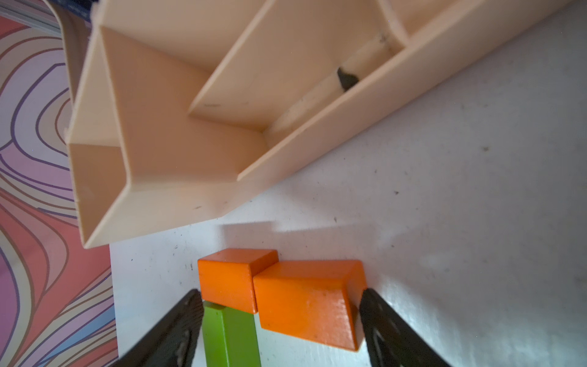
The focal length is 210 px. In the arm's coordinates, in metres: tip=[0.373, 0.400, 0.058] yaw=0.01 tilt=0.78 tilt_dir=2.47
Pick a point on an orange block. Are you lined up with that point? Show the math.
Orange block: at (308, 294)
Going straight down, the gripper lands at: (303, 287)
Offset right in the image ≈ 0.003 m
Offset up in the image ≈ -0.002 m
Image right, in the arm's axes = (cos(yaw), sin(yaw)) = (cos(0.01), sin(0.01)) = (1.000, 0.010)
Image up, in the arm's axes = (-sin(yaw), cos(yaw)) = (-0.010, 1.000)
Move = offset right × image right + offset up × image up = 0.003 × (1.000, 0.010) + (-0.002) × (-0.010, 1.000) = (0.003, -0.002) m
Target = tip + move = (0.373, 0.400) + (0.003, -0.002) = (0.376, 0.398) m
Length of the move = √(0.003² + (-0.002)²) = 0.004 m
Lined up (within 0.02 m)? 0.004 < 0.02, so yes
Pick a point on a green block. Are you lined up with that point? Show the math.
Green block: at (229, 333)
Going straight down, the gripper lands at: (303, 287)
Offset right in the image ≈ -0.067 m
Offset up in the image ≈ -0.053 m
Image right, in the arm's axes = (cos(yaw), sin(yaw)) = (cos(0.01), sin(0.01)) = (1.000, 0.010)
Image up, in the arm's axes = (-sin(yaw), cos(yaw)) = (-0.010, 1.000)
Move = offset right × image right + offset up × image up = -0.067 × (1.000, 0.010) + (-0.053) × (-0.010, 1.000) = (-0.066, -0.054) m
Target = tip + move = (0.373, 0.400) + (-0.066, -0.054) = (0.307, 0.346) m
Length of the move = √((-0.066)² + (-0.054)²) = 0.085 m
Lined up (within 0.02 m)? 0.085 ≥ 0.02, so no
